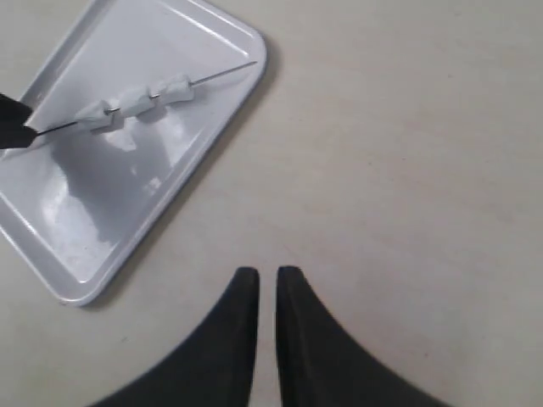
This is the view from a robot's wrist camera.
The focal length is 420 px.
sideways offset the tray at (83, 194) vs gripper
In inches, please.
Left 6.2 inches.
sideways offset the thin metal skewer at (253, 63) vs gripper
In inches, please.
Left 0.4 inches.
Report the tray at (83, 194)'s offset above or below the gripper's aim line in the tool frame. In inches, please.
Down 2.4 inches.
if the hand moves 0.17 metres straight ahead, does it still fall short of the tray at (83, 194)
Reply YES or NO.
YES.
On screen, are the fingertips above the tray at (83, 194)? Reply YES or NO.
NO.
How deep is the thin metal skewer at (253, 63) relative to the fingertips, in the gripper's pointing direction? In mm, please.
About 245 millimetres.
